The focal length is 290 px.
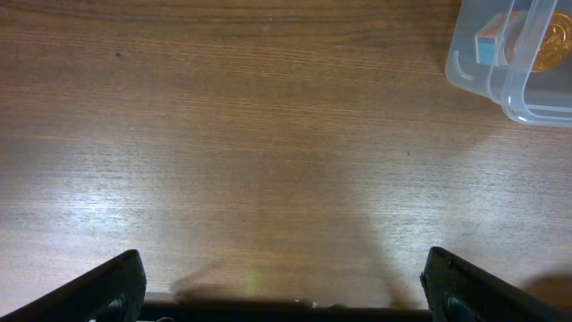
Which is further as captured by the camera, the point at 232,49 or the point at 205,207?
the point at 205,207

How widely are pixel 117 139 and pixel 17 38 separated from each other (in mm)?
111

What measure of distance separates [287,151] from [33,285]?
35.3cm

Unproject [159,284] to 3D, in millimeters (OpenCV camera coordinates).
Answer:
(-154, 149, 348)

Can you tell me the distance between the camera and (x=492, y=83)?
0.178 metres

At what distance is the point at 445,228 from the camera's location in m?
0.318

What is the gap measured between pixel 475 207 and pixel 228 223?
10.45 inches

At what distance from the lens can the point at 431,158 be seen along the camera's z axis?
0.940 ft

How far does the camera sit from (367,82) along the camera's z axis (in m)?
0.258

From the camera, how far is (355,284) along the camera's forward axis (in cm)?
34.9

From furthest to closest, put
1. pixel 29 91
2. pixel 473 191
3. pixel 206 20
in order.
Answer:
pixel 473 191, pixel 29 91, pixel 206 20

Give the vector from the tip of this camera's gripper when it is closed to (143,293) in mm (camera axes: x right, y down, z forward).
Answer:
(-47, 10, 1)

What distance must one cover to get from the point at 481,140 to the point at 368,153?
0.360ft

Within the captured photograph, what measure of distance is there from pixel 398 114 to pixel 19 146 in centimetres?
36.6

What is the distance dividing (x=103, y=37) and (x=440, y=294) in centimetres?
29.5

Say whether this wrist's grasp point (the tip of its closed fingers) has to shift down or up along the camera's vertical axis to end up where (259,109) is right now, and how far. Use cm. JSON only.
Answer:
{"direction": "up", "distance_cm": 8.2}

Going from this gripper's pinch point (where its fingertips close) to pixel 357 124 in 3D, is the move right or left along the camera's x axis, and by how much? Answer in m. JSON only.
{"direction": "right", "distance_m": 0.067}

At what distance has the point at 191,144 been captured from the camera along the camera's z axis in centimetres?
28.0

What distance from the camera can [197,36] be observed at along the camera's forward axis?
244 millimetres

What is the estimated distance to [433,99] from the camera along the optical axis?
0.264 m

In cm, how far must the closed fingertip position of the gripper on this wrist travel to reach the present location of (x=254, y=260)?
25.5

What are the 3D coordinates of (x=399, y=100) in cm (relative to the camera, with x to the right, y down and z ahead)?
(10.3, -5.6, 26.5)

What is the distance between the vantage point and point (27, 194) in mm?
301

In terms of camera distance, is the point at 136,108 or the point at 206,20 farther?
the point at 136,108

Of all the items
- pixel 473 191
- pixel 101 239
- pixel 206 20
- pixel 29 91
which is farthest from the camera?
pixel 101 239

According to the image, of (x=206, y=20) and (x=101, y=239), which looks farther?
(x=101, y=239)

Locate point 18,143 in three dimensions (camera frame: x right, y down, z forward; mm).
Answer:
(-262, -18, 280)
